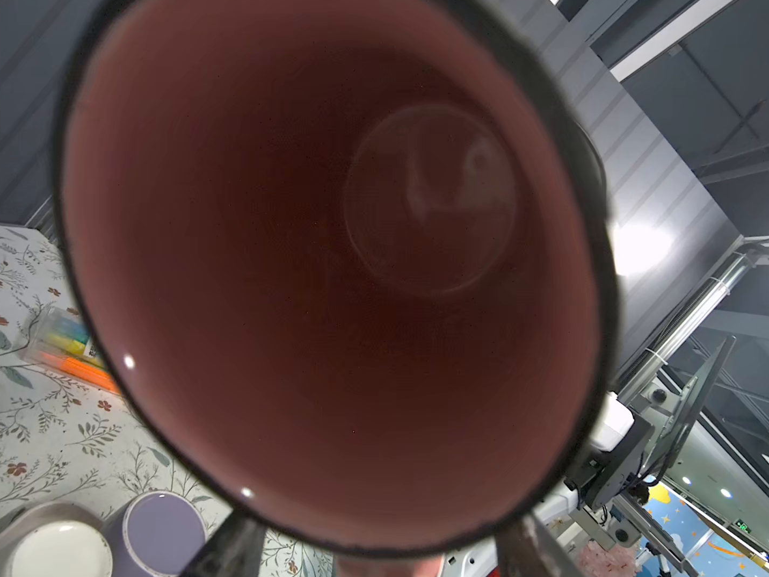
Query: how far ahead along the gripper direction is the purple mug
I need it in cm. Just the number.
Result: 11.6
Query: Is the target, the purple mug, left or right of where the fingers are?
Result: left
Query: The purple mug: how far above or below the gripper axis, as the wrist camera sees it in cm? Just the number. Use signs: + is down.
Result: +18.7
